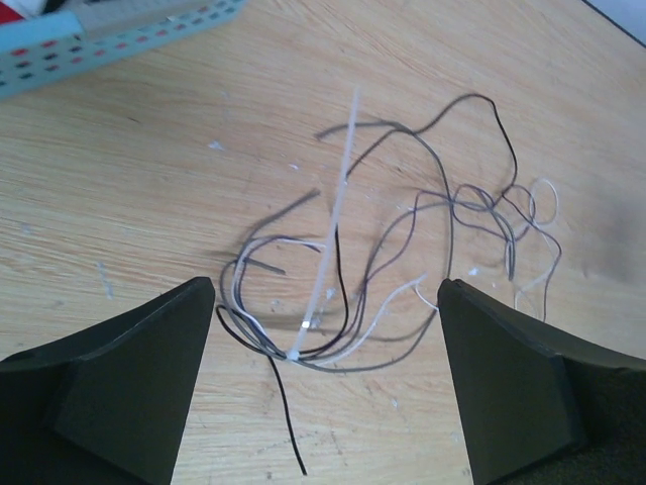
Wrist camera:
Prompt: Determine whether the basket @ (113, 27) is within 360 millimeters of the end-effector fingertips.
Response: Yes.

